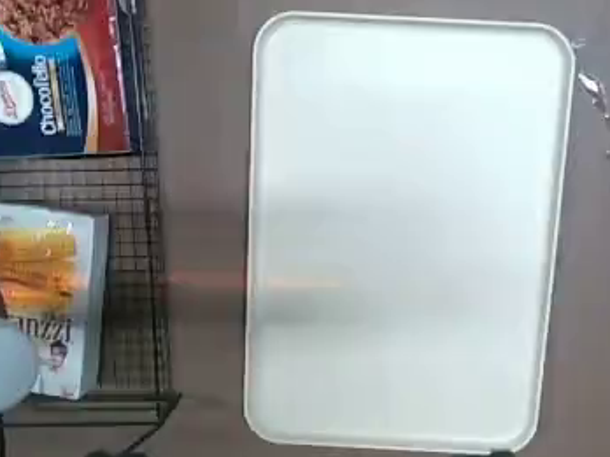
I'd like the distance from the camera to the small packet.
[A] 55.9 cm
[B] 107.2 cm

[A] 55.9 cm

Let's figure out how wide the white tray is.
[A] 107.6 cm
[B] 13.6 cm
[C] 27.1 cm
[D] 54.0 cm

[C] 27.1 cm

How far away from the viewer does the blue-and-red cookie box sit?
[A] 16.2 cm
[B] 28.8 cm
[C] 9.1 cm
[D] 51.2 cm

[D] 51.2 cm

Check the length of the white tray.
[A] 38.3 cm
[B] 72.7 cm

[A] 38.3 cm

